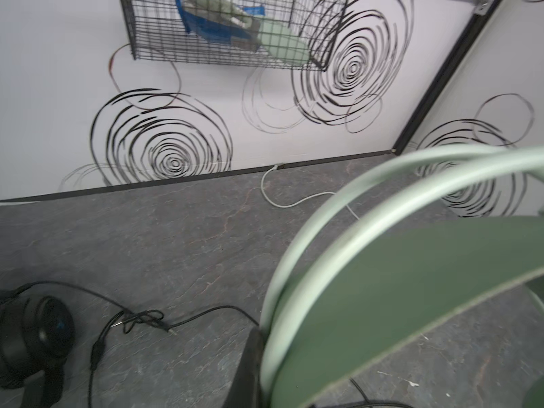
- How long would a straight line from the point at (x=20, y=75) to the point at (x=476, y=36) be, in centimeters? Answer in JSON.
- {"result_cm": 99.8}
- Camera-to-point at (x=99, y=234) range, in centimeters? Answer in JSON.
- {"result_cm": 44.8}
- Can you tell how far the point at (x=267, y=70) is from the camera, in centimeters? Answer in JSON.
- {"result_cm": 51.6}
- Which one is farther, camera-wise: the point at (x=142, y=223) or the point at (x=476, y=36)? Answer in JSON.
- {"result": "point at (x=476, y=36)"}
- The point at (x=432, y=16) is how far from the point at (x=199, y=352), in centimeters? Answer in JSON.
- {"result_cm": 83.3}
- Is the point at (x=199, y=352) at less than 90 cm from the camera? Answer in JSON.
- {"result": true}
